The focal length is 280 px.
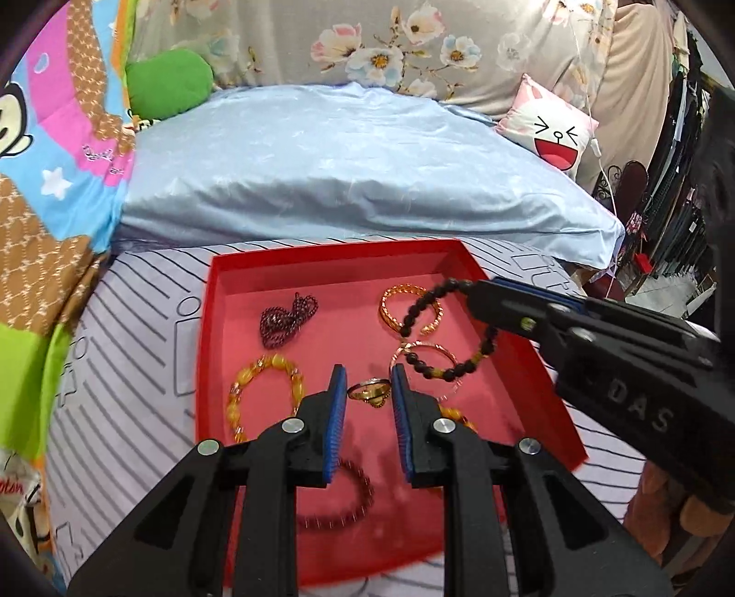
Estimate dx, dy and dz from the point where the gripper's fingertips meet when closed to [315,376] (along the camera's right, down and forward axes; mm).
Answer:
(-39, 24, 75)

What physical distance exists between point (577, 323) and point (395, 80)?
116.0 centimetres

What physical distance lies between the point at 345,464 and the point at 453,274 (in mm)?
208

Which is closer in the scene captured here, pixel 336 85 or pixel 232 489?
pixel 232 489

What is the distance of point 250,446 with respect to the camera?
71 mm

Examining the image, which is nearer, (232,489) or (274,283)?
(232,489)

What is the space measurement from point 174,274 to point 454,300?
0.30 m

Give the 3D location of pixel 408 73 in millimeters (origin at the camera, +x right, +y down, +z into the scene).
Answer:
(159, -869, 827)

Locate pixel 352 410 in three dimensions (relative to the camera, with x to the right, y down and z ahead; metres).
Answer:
(-0.011, 0.081, 0.192)

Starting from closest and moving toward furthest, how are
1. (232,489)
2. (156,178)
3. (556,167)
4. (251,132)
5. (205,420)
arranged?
(232,489), (205,420), (156,178), (251,132), (556,167)

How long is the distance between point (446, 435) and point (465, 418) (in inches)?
5.63

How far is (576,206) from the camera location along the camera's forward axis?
1.727 feet

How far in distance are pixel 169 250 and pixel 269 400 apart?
0.743 ft

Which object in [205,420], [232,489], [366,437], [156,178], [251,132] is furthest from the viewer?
[251,132]

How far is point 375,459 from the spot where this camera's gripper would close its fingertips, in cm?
8.4

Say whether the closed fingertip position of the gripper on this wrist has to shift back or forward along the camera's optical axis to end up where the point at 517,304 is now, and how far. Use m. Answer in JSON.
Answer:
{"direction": "back", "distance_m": 0.030}

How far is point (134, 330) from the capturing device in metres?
0.20

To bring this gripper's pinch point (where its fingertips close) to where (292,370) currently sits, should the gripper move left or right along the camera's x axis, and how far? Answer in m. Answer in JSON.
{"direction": "left", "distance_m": 0.055}

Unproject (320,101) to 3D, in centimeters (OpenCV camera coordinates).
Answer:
(-14.1, -58.9, 68.9)

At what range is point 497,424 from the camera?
0.19 meters

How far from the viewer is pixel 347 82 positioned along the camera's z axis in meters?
0.84

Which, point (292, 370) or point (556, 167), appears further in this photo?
point (556, 167)

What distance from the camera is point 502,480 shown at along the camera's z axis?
6.2 centimetres

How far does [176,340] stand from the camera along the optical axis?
20.3cm

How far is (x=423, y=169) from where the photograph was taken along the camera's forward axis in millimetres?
426

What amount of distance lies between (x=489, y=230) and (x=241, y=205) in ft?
1.31

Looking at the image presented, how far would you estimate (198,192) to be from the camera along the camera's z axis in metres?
0.31
